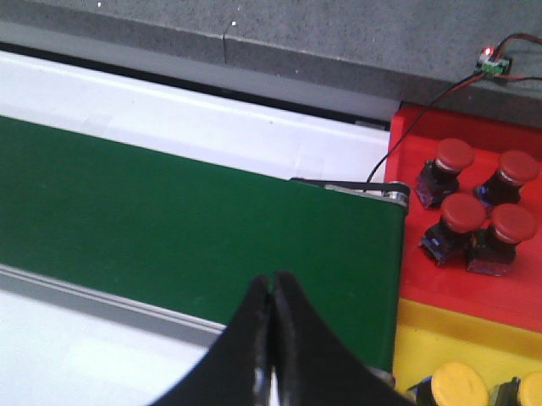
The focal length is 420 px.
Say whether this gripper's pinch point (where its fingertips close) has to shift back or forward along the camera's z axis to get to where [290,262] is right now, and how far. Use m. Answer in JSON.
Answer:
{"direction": "forward", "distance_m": 0.232}

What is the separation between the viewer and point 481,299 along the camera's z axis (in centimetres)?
40.0

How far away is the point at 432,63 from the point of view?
46.5 cm

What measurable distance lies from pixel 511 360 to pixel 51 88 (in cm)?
61.6

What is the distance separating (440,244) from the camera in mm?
397

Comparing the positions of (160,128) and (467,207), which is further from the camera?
(160,128)

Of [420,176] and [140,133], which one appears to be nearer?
[420,176]

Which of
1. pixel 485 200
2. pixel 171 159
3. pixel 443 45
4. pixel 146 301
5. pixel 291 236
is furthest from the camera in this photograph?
pixel 443 45

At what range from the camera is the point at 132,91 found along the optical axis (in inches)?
22.36

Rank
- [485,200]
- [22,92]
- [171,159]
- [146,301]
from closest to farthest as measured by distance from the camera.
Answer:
[146,301] → [171,159] → [485,200] → [22,92]

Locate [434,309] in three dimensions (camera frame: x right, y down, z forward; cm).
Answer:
(14.5, 10.2, 36.7)

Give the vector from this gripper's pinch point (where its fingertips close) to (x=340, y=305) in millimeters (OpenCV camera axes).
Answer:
(54, 56, 210)

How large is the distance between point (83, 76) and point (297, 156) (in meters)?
0.32

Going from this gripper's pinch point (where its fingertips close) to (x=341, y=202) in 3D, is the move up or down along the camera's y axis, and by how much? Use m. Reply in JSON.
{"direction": "up", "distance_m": 0.023}

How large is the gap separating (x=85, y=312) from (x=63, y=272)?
70mm

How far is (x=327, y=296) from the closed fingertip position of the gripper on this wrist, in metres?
0.23

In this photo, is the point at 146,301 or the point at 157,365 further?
the point at 157,365

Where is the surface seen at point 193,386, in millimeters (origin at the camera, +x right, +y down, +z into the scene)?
(-12, 30, 65)

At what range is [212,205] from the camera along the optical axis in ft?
1.24

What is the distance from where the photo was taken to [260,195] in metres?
0.39

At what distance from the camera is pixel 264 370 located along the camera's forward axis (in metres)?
0.07

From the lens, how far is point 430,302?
0.37m

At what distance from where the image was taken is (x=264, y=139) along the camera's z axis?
523 millimetres

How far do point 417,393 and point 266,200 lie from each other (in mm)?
198

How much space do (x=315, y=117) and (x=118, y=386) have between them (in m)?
0.38

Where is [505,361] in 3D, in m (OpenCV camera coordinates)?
(0.207, 0.147, 0.368)

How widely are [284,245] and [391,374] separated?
0.413ft
